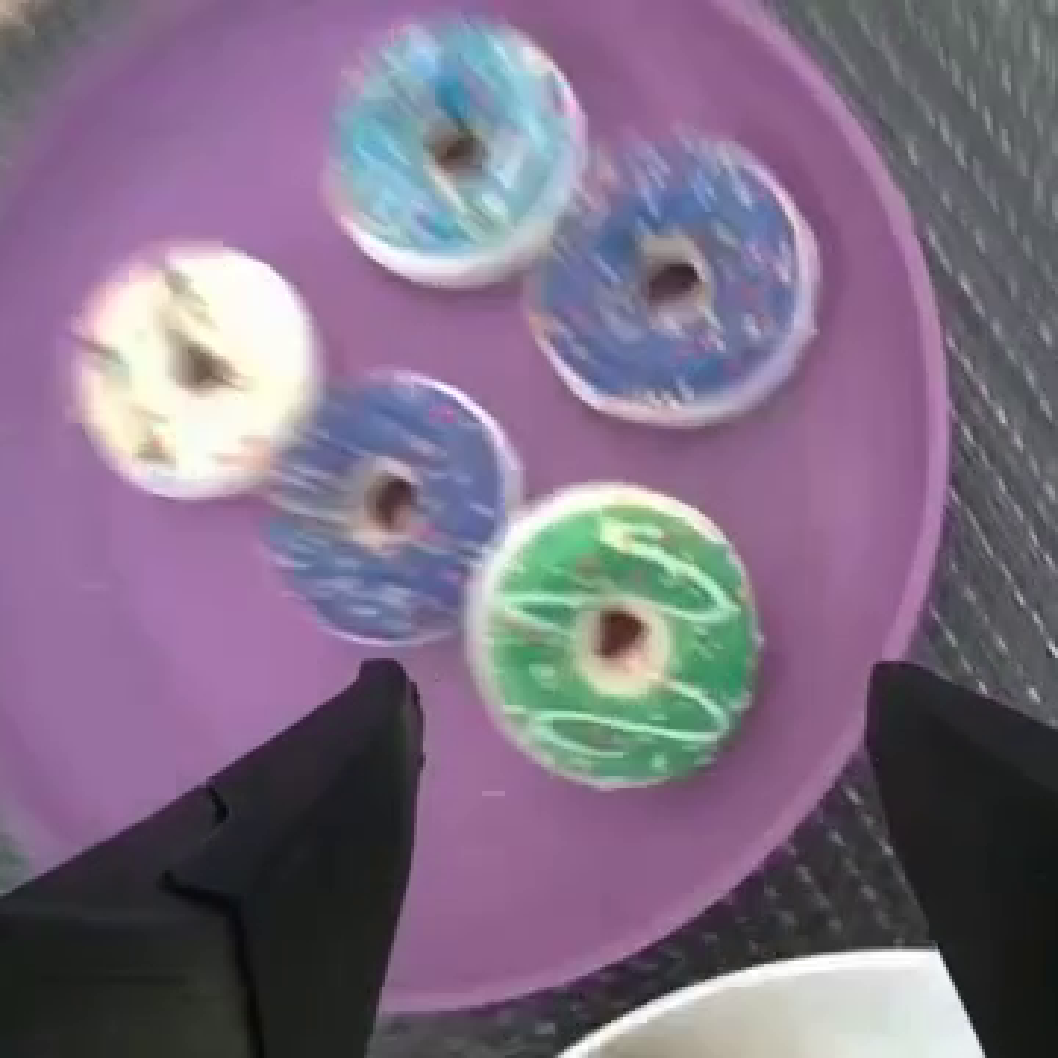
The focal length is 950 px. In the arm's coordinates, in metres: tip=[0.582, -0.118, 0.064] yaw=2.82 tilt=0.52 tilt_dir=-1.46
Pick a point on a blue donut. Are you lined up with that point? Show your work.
Blue donut: at (371, 559)
Spot straight below the gripper: (685, 681)
Error right in the image ≈ -0.055 m
Error up in the image ≈ 0.021 m
Image right, in the arm's axes = (cos(yaw), sin(yaw)) = (cos(2.82), sin(2.82)) = (-0.949, 0.316)
Image up, in the arm's axes = (-sin(yaw), cos(yaw)) = (-0.316, -0.949)
Move = error right × image right + error up × image up = -0.055 × (-0.949, 0.316) + 0.021 × (-0.316, -0.949) = (0.046, -0.037) m
Target = tip + move = (0.582, -0.118) + (0.046, -0.037) = (0.628, -0.155) m
Length of the move = √(0.046² + (-0.037)²) = 0.059 m
Lined up (within 0.02 m)? 0.059 ≥ 0.02, so no
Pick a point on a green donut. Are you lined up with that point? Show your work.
Green donut: at (615, 633)
Spot straight below the gripper: (685, 681)
Error right in the image ≈ -0.011 m
Error up in the image ≈ 0.008 m
Image right, in the arm's axes = (cos(yaw), sin(yaw)) = (cos(2.82), sin(2.82)) = (-0.949, 0.316)
Image up, in the arm's axes = (-sin(yaw), cos(yaw)) = (-0.316, -0.949)
Move = error right × image right + error up × image up = -0.011 × (-0.949, 0.316) + 0.008 × (-0.316, -0.949) = (0.008, -0.011) m
Target = tip + move = (0.582, -0.118) + (0.008, -0.011) = (0.590, -0.129) m
Length of the move = √(0.008² + (-0.011)²) = 0.014 m
Lined up (within 0.02 m)? 0.014 < 0.02, so yes
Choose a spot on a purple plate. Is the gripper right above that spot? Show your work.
Purple plate: at (124, 650)
Spot straight below the gripper: (685, 681)
Error right in the image ≈ -0.112 m
Error up in the image ≈ 0.005 m
Image right, in the arm's axes = (cos(yaw), sin(yaw)) = (cos(2.82), sin(2.82)) = (-0.949, 0.316)
Image up, in the arm's axes = (-sin(yaw), cos(yaw)) = (-0.316, -0.949)
Move = error right × image right + error up × image up = -0.112 × (-0.949, 0.316) + 0.005 × (-0.316, -0.949) = (0.105, -0.040) m
Target = tip + move = (0.582, -0.118) + (0.105, -0.040) = (0.687, -0.158) m
Length of the move = √(0.105² + (-0.040)²) = 0.112 m
Lined up (within 0.02 m)? 0.112 ≥ 0.02, so no
